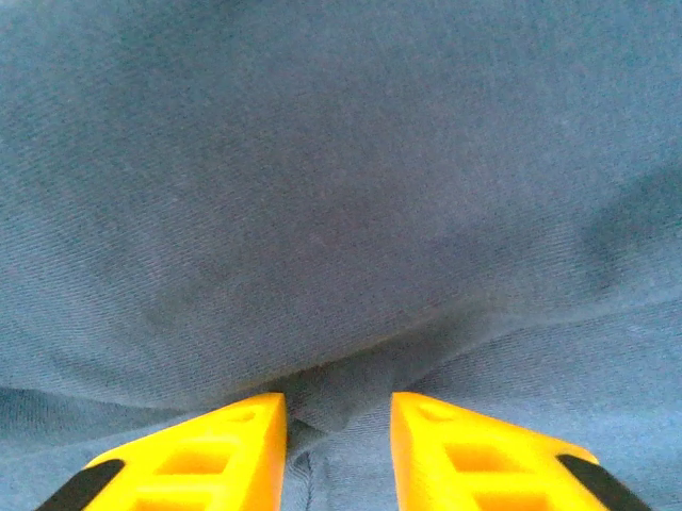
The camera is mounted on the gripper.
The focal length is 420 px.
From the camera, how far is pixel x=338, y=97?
77 mm.

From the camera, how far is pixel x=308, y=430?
97 mm.

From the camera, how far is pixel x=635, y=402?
96 mm.

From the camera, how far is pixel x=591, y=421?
100 mm.

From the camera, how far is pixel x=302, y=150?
81 mm.

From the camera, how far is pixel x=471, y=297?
83 mm.

